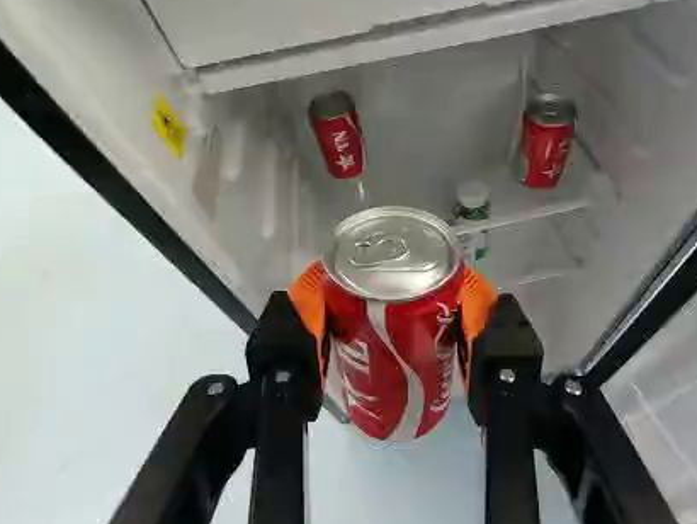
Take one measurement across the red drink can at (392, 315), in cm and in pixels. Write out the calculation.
True span ≈ 12.5 cm
Edges: (392, 208), (392, 439)
Span in the image = 439 - 208 = 231 px
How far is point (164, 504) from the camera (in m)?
0.089
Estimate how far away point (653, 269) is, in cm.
44.4
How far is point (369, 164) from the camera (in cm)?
60.0
